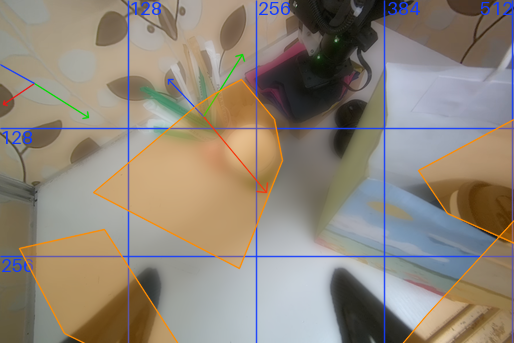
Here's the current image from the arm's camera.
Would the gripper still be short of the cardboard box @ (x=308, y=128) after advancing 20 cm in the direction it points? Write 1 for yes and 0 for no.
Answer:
1
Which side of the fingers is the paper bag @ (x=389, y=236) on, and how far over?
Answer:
14.0 cm right
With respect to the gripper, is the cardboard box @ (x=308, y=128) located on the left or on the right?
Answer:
right
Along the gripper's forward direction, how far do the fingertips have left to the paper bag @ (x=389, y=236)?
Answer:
7.6 cm
